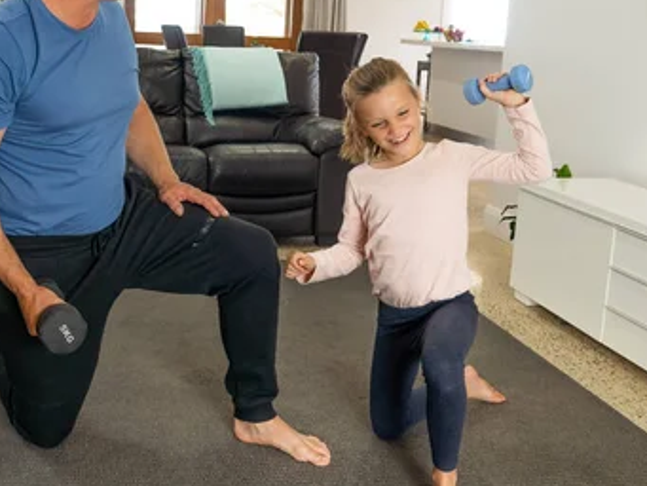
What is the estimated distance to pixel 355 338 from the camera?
9.54 feet

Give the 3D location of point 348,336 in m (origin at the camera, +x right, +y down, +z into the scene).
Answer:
(0.08, 0.31, 2.93)

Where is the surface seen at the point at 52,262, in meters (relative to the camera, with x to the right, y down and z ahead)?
(-0.60, 0.04, 1.94)

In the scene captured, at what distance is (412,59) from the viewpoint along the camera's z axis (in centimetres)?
933

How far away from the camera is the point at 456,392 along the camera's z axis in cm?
180

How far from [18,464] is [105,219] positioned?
1.93ft

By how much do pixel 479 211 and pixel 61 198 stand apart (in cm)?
327

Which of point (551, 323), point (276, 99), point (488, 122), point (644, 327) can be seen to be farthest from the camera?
point (488, 122)

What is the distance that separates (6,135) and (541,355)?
180 centimetres

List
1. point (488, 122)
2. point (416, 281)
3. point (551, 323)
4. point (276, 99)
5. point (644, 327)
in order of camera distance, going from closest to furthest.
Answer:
point (416, 281) → point (644, 327) → point (551, 323) → point (276, 99) → point (488, 122)

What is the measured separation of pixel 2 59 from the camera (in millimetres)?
1719

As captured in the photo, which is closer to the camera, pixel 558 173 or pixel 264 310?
pixel 264 310

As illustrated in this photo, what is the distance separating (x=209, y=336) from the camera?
2870mm

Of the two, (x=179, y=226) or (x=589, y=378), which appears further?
(x=589, y=378)

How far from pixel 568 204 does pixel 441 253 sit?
1.12 m

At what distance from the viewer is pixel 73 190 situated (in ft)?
6.37

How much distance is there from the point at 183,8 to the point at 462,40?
302cm

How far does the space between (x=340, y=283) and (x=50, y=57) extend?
189 centimetres

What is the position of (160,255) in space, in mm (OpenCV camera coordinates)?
(-380, 28, 2053)

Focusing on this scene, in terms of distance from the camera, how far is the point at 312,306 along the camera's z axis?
3.21 meters

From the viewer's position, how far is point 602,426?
2372 millimetres

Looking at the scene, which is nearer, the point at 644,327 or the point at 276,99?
the point at 644,327

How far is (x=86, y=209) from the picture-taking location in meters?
1.98
